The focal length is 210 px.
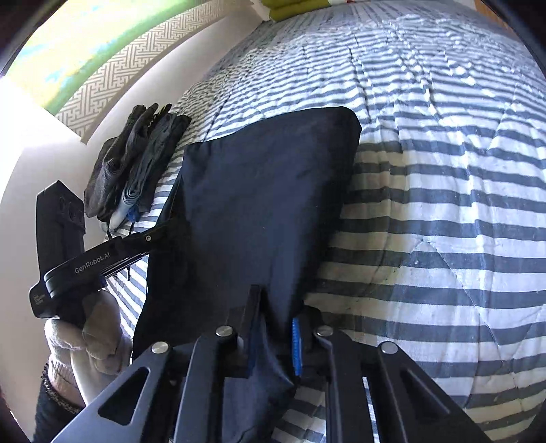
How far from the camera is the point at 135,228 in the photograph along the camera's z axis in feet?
1.14

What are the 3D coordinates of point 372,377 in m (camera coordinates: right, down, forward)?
(0.037, 0.052, 0.062)

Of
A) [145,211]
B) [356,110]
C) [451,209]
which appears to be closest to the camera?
[451,209]

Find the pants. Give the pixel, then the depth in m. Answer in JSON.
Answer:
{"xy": [259, 191], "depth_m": 0.150}

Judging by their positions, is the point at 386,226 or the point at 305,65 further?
the point at 305,65

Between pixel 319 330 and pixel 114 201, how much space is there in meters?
0.40

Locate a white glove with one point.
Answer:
(89, 327)

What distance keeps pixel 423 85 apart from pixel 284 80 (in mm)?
213

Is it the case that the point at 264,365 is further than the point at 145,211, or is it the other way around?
the point at 145,211

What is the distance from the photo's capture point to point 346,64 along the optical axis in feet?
0.70

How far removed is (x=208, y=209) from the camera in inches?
7.22

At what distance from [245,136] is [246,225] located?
0.259ft

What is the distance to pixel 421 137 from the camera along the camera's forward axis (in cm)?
12.5

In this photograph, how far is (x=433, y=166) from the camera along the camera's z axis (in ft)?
0.37

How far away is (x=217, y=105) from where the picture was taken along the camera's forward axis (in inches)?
14.24

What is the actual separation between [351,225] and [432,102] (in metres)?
0.15

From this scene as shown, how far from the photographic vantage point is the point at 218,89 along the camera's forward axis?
43.0 cm

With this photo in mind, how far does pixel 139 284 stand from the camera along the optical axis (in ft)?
0.85

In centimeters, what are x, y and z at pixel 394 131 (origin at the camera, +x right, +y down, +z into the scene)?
(10.1, -9.0, 14.0)
